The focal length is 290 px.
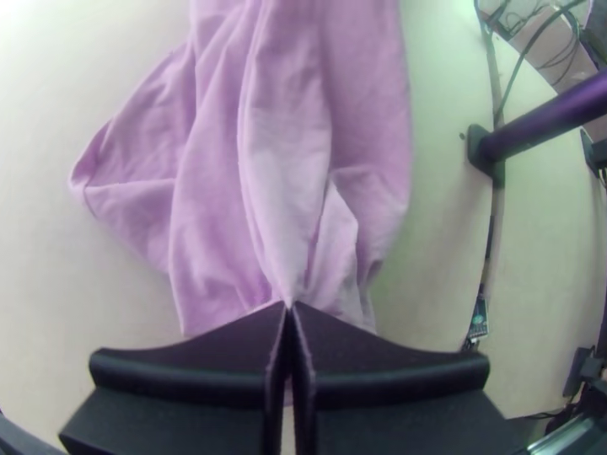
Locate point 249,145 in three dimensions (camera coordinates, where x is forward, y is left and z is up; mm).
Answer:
(142, 27, 42)

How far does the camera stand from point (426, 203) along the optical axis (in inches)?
8.29

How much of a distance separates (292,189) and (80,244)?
5.87 inches

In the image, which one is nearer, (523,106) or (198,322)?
(198,322)

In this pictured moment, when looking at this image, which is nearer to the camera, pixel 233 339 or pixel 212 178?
pixel 233 339

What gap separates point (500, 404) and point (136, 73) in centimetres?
45.3

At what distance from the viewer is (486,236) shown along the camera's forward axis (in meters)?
0.221

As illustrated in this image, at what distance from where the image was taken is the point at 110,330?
0.152 m

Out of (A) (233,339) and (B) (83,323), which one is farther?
(B) (83,323)

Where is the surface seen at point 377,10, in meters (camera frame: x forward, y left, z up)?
(0.160, -0.055, 0.155)

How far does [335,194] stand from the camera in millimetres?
148

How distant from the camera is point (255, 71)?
5.95 inches

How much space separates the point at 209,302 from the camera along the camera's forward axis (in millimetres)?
144

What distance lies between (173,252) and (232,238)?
0.034 meters

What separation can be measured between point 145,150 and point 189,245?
0.083 meters

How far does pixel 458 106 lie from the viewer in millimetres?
236

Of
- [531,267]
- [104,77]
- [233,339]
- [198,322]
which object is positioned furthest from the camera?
[531,267]

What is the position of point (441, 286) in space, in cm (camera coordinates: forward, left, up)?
(20.4, -10.7, -4.4)

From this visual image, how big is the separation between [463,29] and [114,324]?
473 millimetres

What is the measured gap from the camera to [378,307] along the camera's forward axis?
191 millimetres

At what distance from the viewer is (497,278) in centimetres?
21.9

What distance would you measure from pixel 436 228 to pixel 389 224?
0.227ft

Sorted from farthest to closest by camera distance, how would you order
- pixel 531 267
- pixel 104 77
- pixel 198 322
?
pixel 531 267, pixel 104 77, pixel 198 322
